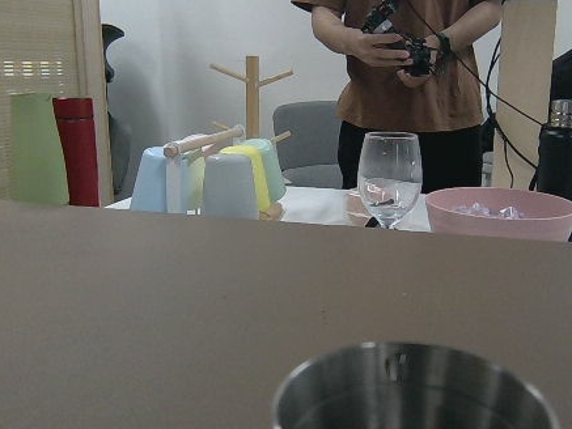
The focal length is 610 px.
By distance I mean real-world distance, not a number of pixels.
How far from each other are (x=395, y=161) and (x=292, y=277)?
0.807 ft

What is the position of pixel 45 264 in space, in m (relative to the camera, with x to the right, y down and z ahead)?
(-0.209, 0.044, 0.543)

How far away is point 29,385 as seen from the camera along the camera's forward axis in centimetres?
34.5

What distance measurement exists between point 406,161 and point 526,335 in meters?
0.33

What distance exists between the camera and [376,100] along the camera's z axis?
1553 mm

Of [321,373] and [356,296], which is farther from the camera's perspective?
[356,296]

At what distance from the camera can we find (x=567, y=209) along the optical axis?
79.8 centimetres

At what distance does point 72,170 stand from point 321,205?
49.2cm

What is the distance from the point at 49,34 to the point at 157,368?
5.464ft

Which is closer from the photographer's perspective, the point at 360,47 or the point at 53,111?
the point at 53,111

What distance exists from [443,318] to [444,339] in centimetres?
3.4

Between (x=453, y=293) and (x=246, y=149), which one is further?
(x=246, y=149)

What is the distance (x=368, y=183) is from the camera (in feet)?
2.30

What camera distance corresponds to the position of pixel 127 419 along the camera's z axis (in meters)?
0.31

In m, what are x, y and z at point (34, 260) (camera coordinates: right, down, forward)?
(-0.221, 0.041, 0.551)

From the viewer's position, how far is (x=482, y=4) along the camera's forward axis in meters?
1.46

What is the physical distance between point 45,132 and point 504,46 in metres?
0.82

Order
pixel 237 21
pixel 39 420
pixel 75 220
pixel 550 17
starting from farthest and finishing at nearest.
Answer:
1. pixel 237 21
2. pixel 550 17
3. pixel 75 220
4. pixel 39 420

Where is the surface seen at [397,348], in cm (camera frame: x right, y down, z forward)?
(4.1, 5.0, 22.5)

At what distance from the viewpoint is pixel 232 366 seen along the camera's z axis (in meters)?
0.36

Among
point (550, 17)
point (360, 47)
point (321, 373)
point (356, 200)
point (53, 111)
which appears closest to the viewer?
point (321, 373)

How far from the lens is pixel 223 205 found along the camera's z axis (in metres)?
0.76

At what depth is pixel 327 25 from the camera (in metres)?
1.51
